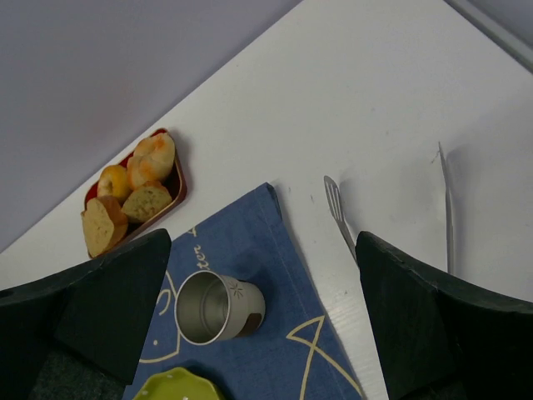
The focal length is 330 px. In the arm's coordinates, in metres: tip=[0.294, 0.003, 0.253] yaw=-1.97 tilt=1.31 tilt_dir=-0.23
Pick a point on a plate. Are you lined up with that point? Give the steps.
Plate: pixel (176, 383)
Spot straight below the gripper: (389, 290)
Gap right in the picture ≈ -0.273 m
Gap up in the picture ≈ -0.105 m
Picture right, in the arm's axes = (cos(yaw), sin(yaw)) = (cos(-1.97), sin(-1.97)) = (-0.389, -0.921)
Picture up, in the arm's axes = (-sin(yaw), cos(yaw)) = (0.921, -0.389)
Move = gap right × picture right + gap up × picture up = -0.273 × (-0.389, -0.921) + (-0.105) × (0.921, -0.389) = (0.009, 0.292) m
New position = tip + move = (0.294, 0.003) + (0.009, 0.292) = (0.303, 0.295) m
Length of the move = √(0.009² + 0.292²) = 0.292 m
Lined up (within 0.02 m)? 0.292 ≥ 0.02, so no
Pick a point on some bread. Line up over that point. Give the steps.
Bread: pixel (148, 199)
Spot straight below the gripper: (389, 290)
Gap right in the picture ≈ -0.332 m
Gap up in the picture ≈ 0.147 m
Picture right, in the arm's axes = (cos(yaw), sin(yaw)) = (cos(-1.97), sin(-1.97)) = (-0.389, -0.921)
Picture up, in the arm's axes = (-sin(yaw), cos(yaw)) = (0.921, -0.389)
Move = gap right × picture right + gap up × picture up = -0.332 × (-0.389, -0.921) + 0.147 × (0.921, -0.389) = (0.265, 0.249) m
New position = tip + move = (0.294, 0.003) + (0.265, 0.249) = (0.559, 0.252) m
Length of the move = √(0.265² + 0.249²) = 0.364 m
Lined up already (within 0.02 m)? 0.364 ≥ 0.02, so no
